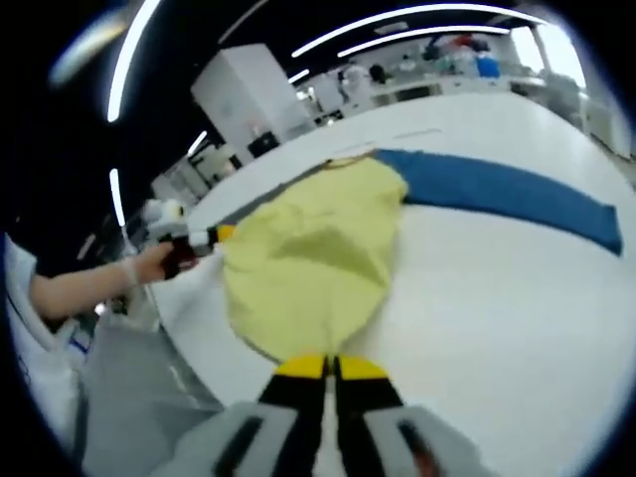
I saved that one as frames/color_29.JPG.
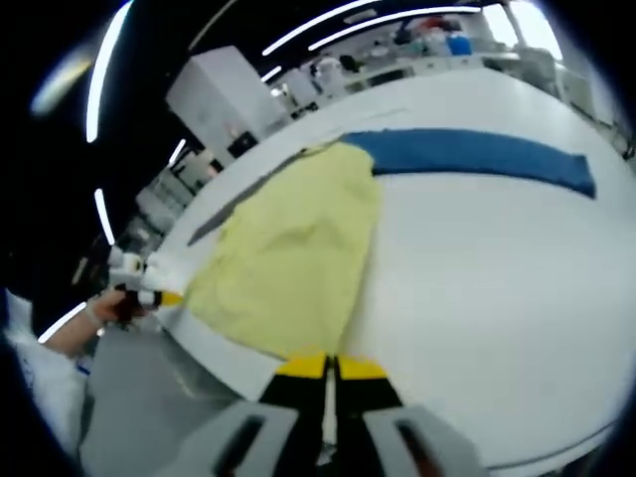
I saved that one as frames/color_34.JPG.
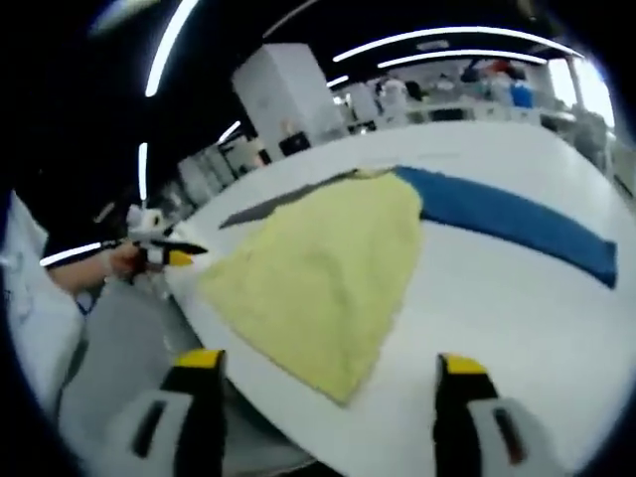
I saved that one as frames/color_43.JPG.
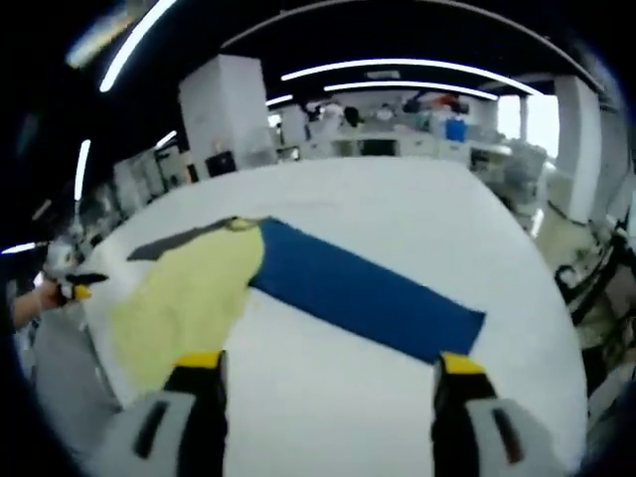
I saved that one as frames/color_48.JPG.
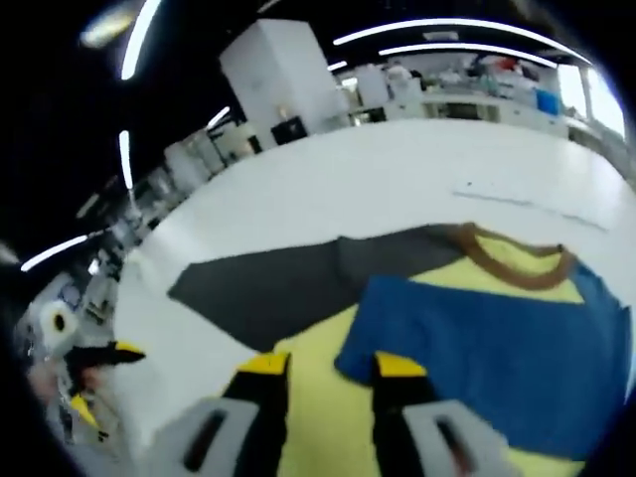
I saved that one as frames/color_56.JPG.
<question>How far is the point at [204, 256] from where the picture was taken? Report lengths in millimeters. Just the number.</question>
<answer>360</answer>
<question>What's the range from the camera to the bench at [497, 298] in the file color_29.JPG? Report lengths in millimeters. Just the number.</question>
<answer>112</answer>
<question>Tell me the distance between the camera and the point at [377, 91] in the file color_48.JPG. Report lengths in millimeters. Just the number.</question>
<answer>4538</answer>
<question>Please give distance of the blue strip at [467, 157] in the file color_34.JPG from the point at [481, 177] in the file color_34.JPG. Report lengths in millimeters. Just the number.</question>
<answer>43</answer>
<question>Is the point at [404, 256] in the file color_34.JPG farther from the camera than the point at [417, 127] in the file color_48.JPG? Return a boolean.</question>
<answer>false</answer>
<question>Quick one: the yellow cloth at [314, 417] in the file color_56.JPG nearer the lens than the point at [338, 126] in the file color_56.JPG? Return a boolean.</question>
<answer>true</answer>
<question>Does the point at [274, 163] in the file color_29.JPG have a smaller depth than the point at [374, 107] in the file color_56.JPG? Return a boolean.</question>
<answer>true</answer>
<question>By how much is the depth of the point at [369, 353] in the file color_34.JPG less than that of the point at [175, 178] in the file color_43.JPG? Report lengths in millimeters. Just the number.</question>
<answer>3902</answer>
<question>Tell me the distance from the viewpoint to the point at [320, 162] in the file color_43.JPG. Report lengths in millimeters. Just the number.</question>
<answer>778</answer>
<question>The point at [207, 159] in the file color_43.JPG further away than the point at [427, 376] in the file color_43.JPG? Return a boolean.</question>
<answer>true</answer>
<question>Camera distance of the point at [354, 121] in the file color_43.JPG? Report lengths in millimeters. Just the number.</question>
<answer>2252</answer>
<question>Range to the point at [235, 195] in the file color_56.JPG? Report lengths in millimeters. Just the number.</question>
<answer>616</answer>
